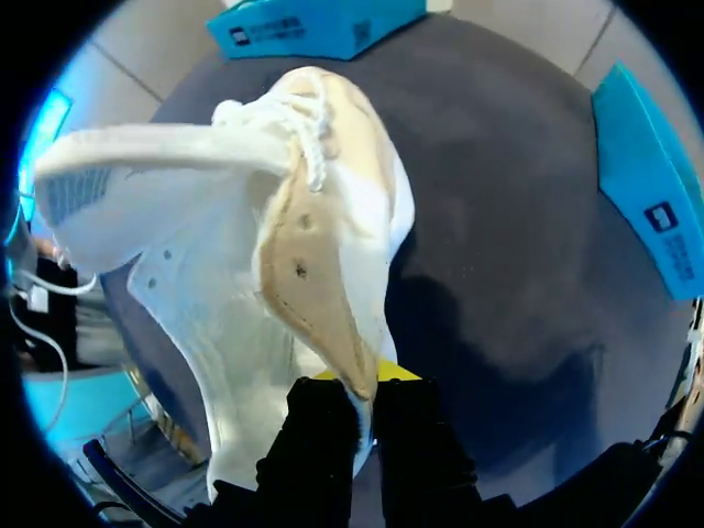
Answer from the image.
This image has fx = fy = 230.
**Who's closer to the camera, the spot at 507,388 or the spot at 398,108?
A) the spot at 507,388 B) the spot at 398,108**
A) the spot at 507,388

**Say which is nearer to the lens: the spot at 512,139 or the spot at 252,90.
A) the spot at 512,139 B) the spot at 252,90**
A) the spot at 512,139

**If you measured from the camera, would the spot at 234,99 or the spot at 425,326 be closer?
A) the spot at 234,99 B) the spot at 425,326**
B) the spot at 425,326

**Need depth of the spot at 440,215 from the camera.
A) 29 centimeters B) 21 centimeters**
B) 21 centimeters

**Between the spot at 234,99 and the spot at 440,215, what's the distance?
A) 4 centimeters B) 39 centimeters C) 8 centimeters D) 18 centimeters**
B) 39 centimeters

